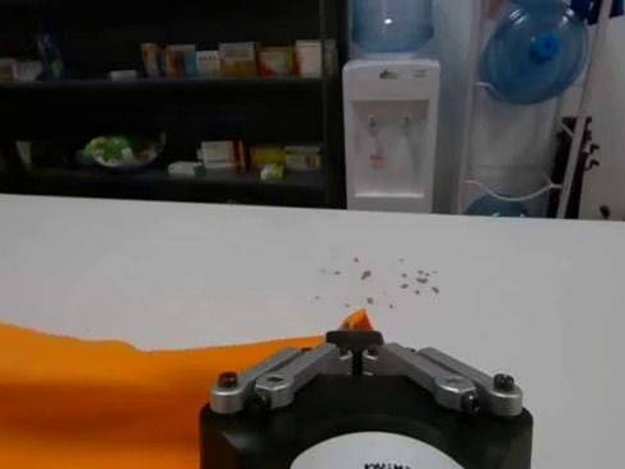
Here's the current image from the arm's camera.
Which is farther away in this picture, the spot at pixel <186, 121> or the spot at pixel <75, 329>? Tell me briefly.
The spot at pixel <186, 121> is deeper.

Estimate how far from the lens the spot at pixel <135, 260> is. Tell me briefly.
The depth is 0.48 metres.

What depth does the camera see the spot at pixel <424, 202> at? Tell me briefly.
That's 1.42 metres.

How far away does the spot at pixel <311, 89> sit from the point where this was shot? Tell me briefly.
It's about 1.67 metres away.

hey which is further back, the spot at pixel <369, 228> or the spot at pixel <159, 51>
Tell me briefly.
The spot at pixel <159, 51>, by depth.

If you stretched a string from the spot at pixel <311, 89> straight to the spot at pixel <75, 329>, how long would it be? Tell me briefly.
1.47 metres

